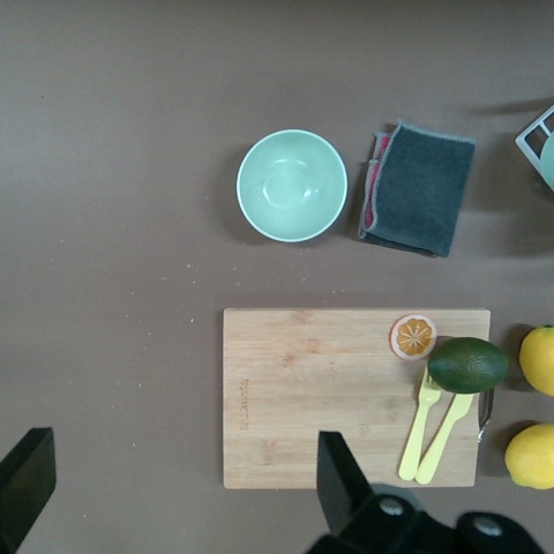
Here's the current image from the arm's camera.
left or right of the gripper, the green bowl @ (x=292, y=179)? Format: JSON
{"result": "right"}
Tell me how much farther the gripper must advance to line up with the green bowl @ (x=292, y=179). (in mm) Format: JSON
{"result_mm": 375}
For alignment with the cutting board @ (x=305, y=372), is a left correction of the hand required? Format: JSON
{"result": false}
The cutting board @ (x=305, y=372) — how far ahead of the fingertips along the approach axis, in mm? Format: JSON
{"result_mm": 384}
